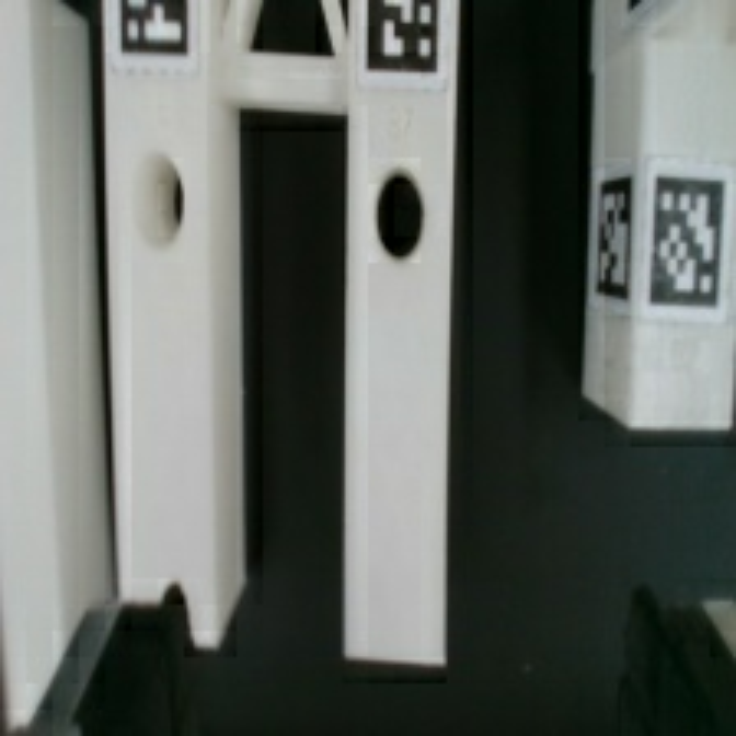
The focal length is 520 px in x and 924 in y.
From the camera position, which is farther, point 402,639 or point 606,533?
point 606,533

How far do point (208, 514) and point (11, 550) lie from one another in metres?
0.062

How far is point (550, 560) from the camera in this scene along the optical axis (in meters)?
0.183

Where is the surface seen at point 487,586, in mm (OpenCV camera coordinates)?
(41, 45, 184)

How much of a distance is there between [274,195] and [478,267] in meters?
0.071

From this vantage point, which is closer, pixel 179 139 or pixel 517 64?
pixel 179 139

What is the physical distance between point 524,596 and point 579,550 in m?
0.021

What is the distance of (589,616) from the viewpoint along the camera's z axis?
0.184m

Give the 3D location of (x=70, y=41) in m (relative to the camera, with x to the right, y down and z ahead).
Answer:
(-0.096, -0.057, 0.164)

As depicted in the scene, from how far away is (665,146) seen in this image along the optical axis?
143 millimetres

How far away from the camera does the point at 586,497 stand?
180 mm

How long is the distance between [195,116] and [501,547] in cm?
12.7

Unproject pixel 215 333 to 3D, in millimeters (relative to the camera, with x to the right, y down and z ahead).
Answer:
(-47, -5, 154)

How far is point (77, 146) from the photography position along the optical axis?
6.62 inches

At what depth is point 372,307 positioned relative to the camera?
149 millimetres

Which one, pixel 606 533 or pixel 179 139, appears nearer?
pixel 179 139

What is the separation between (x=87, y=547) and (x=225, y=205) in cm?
7.9

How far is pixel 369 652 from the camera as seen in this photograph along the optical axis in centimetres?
15.6

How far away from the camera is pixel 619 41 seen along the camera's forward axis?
0.507 feet

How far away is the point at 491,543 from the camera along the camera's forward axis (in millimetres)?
183

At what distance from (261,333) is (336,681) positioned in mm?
76
